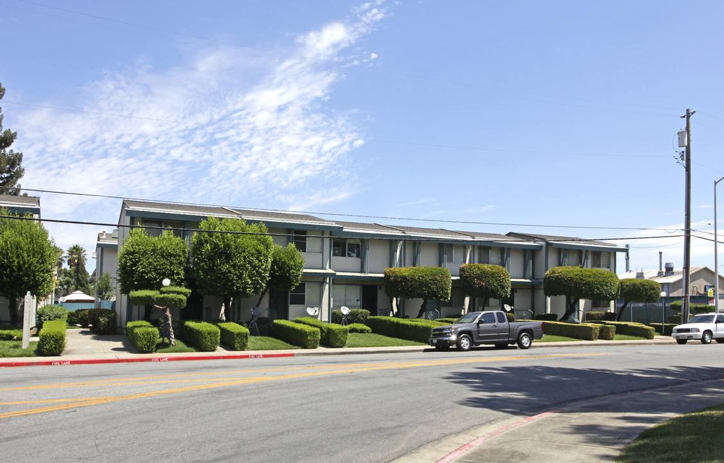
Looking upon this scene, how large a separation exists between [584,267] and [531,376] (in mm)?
29688

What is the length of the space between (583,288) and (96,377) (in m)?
30.8

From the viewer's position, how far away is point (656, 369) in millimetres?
18516

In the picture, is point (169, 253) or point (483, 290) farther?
point (483, 290)

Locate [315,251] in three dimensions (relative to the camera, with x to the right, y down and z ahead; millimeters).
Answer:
(-2628, 1098, 32938)

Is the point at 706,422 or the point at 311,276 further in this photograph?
the point at 311,276

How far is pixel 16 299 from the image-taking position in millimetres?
25609

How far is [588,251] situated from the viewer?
4462cm

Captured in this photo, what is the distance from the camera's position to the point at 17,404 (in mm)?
10711

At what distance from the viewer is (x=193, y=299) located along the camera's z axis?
3016cm

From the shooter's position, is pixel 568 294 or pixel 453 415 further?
pixel 568 294

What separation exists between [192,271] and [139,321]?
3367 mm

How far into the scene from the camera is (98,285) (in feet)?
144

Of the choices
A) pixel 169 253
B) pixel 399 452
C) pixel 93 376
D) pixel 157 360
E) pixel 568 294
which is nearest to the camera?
pixel 399 452

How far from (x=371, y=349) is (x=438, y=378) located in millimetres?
10741

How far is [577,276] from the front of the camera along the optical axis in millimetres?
37594

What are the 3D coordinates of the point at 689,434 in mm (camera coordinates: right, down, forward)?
(4554, 2817, 8172)

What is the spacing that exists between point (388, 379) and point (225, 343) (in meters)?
12.2

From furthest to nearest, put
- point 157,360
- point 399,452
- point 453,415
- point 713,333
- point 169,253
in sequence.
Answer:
point 713,333 → point 169,253 → point 157,360 → point 453,415 → point 399,452

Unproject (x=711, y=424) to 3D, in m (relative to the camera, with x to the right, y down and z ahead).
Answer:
(5.22, 2.88, 8.77)

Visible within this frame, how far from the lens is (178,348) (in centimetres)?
2294

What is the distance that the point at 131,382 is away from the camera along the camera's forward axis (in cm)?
1380

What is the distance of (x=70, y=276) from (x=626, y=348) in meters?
67.6
